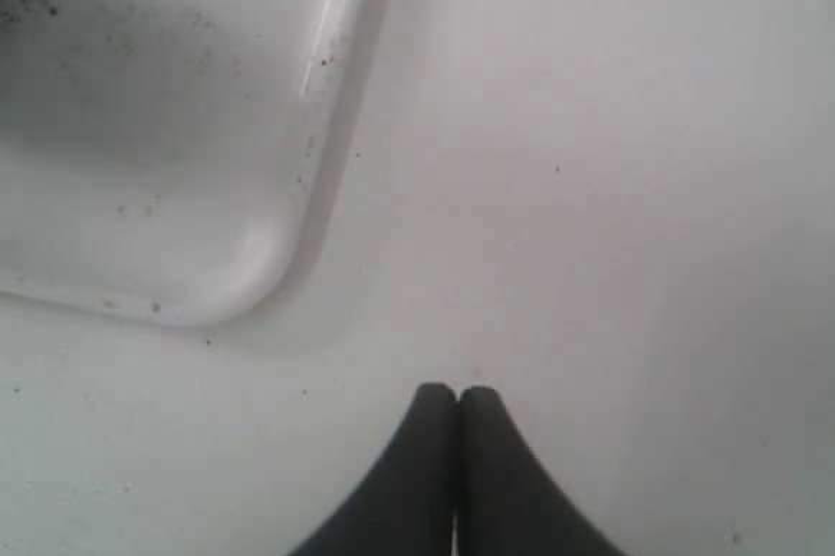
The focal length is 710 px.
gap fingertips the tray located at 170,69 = 0.187 m
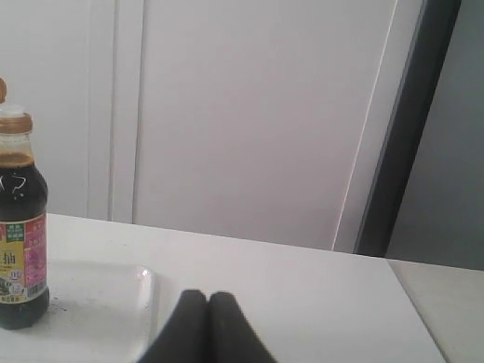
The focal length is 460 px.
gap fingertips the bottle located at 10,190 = 0.373 m
